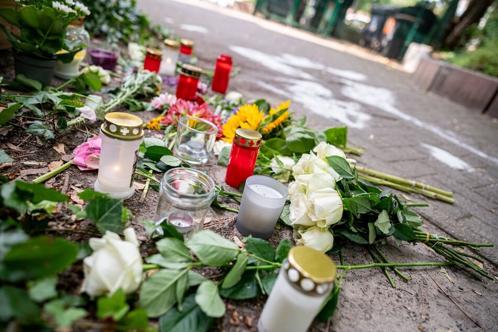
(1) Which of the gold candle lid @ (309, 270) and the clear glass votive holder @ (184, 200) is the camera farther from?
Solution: Depth comparison of the gold candle lid @ (309, 270) and the clear glass votive holder @ (184, 200): the farther is the clear glass votive holder.
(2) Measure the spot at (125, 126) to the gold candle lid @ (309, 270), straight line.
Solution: The 3D distance between the spot at (125, 126) and the gold candle lid @ (309, 270) comes to 31cm.
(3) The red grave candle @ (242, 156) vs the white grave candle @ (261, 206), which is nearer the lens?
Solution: Of the red grave candle @ (242, 156) and the white grave candle @ (261, 206), nearest the camera position is the white grave candle.
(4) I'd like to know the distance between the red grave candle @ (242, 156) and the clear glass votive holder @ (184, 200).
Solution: The clear glass votive holder @ (184, 200) lies at a distance from the red grave candle @ (242, 156) of about 21cm.
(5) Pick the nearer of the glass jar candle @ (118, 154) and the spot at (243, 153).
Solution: When the glass jar candle @ (118, 154) and the spot at (243, 153) are compared by distance to the camera, the closer is the glass jar candle @ (118, 154).
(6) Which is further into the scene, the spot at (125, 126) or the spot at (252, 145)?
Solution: Seen from the camera, of the spot at (125, 126) and the spot at (252, 145) the further one is the spot at (252, 145).
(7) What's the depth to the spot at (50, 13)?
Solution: The estimated depth of the spot at (50, 13) from the camera is 78cm.
